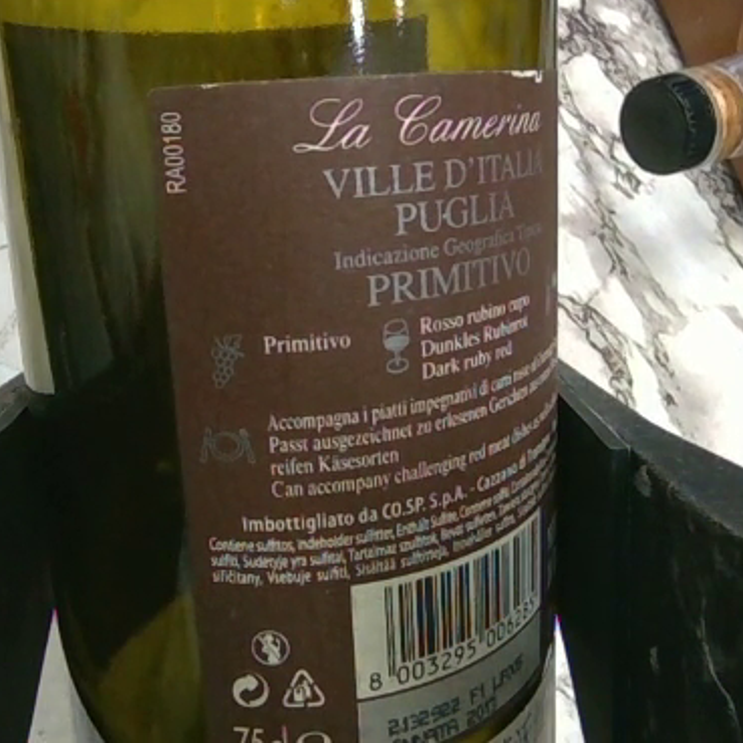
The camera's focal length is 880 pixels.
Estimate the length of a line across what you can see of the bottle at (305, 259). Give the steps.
True span ~ 6.3 cm
Edges: (13, 259), (554, 259)
Span in pixels = 554 - 13 = 541 px
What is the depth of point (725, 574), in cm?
7.2
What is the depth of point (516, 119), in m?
0.093
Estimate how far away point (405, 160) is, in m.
0.086
